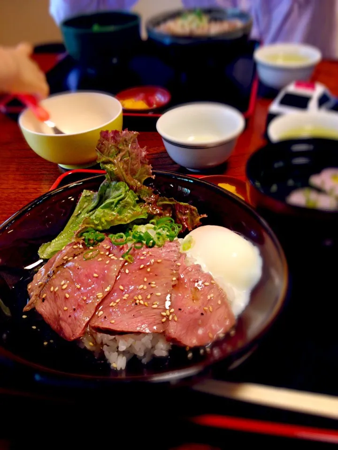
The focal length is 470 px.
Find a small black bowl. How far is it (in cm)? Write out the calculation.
Location: (101, 36)
Edges: (64, 43), (139, 31)
Apparent span = sqrt((139 - 64)**2 + (43 - 31)**2) = 76 px
True span ~ 10.2 cm
Distance from the camera = focal length * true span / apparent span = 470 * 10.2 / 76 = 63.1 cm
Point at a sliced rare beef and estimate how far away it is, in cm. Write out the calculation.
Location: (74, 287)
Edges: (44, 319), (112, 244)
Apparent span = sqrt((112 - 44)**2 + (319 - 244)**2) = 101 px
True span ~ 7.9 cm
Distance from the camera = focal length * true span / apparent span = 470 * 7.9 / 101 = 36.8 cm
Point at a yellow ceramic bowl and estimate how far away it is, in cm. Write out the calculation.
Location: (74, 125)
Edges: (29, 145), (121, 106)
Apparent span = sqrt((121 - 29)**2 + (145 - 106)**2) = 100 px
True span ~ 9.4 cm
Distance from the camera = focal length * true span / apparent span = 470 * 9.4 / 100 = 44.2 cm
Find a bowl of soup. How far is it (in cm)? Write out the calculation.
Location: (200, 133)
Edges: (162, 139), (243, 127)
Apparent span = sqrt((243 - 162)**2 + (139 - 127)**2) = 82 px
True span ~ 7.9 cm
Distance from the camera = focal length * true span / apparent span = 470 * 7.9 / 82 = 45.3 cm
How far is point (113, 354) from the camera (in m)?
0.346
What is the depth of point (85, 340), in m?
0.355
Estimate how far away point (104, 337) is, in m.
0.355
